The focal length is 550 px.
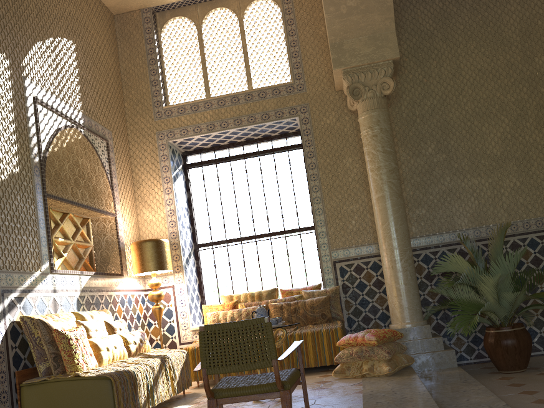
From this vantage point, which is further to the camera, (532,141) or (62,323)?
(532,141)

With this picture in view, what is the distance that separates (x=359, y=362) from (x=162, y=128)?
256 inches

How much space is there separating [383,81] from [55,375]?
7317 mm

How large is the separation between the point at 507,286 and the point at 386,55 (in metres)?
4.58

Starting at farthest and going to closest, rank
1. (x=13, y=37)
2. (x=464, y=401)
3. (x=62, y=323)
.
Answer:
(x=13, y=37) > (x=62, y=323) > (x=464, y=401)

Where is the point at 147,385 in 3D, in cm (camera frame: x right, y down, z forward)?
(-168, 245, 731)

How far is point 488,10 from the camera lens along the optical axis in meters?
11.1

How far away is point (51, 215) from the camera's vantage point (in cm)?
886

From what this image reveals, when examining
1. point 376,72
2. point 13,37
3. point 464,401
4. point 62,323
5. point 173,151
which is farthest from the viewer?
point 173,151

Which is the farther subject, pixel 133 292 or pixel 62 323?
pixel 133 292

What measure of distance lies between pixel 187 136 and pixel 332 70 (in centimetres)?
329

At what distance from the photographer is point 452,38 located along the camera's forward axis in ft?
36.6

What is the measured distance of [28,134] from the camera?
26.7 feet

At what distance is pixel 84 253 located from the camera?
382 inches

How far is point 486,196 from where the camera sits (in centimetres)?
1059

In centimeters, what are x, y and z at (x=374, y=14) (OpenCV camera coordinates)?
(183, -337, 1010)

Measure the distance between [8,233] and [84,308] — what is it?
80.8 inches

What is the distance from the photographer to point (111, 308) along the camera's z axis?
382 inches

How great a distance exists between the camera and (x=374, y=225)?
1084cm

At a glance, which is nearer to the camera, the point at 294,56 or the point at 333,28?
the point at 333,28

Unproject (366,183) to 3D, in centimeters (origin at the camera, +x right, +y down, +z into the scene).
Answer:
(188, -40, 1100)

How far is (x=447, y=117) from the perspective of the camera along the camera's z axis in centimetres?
1095

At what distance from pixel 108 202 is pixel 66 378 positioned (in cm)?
437
